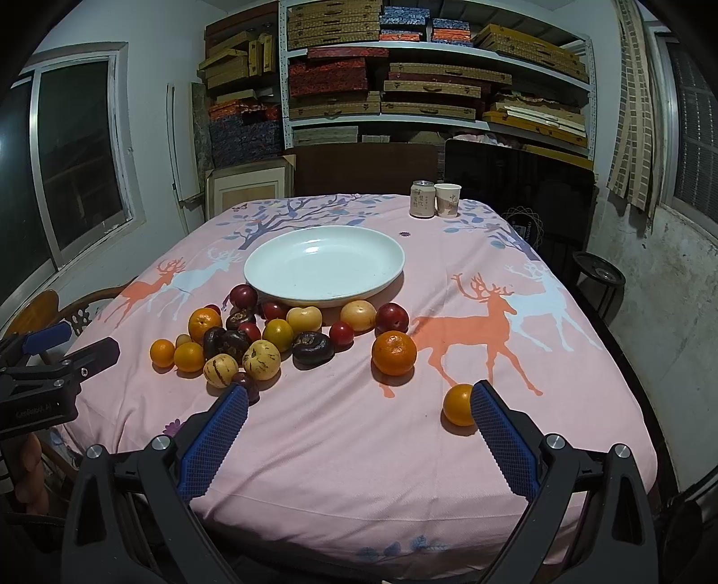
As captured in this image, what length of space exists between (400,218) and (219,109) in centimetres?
167.8

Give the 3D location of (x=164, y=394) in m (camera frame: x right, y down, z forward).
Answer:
(-0.221, 0.099, 0.243)

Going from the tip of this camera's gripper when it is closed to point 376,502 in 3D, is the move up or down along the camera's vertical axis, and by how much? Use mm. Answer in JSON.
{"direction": "down", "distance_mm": 107}

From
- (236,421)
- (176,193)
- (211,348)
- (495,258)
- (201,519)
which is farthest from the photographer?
(176,193)

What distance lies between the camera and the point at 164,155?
1.15 m

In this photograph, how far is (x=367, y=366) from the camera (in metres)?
0.28

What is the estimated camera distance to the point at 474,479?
0.17m

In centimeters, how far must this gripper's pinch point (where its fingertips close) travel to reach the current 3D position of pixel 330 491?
11.5

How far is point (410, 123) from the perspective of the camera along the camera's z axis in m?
1.33

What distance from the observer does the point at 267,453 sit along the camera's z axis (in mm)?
200

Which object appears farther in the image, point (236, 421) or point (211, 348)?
point (211, 348)

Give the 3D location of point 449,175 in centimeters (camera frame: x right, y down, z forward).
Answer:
(47.3, -69.6, 130.7)

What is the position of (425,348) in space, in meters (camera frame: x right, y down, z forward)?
(0.073, 0.048, 0.308)

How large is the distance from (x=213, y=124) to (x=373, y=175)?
1.20 m

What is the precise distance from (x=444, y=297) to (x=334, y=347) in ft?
0.57

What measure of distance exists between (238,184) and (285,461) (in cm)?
171.6

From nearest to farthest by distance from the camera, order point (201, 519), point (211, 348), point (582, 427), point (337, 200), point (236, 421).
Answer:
point (236, 421) < point (201, 519) < point (582, 427) < point (211, 348) < point (337, 200)

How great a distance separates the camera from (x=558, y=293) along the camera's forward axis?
1.204 feet

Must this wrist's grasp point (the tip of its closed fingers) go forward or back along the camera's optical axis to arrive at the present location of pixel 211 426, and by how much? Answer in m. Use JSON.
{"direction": "back", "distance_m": 0.054}

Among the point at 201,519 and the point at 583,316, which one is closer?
the point at 201,519

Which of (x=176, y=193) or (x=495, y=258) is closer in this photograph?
(x=495, y=258)

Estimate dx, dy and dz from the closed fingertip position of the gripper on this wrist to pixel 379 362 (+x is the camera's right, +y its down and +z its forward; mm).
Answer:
(18, 18, 137)

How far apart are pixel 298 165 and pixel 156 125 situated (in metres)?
0.95

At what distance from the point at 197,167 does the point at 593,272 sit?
2.45 metres

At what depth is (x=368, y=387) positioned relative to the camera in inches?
10.45

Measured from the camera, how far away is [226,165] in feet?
5.14

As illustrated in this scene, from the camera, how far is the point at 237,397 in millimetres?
97
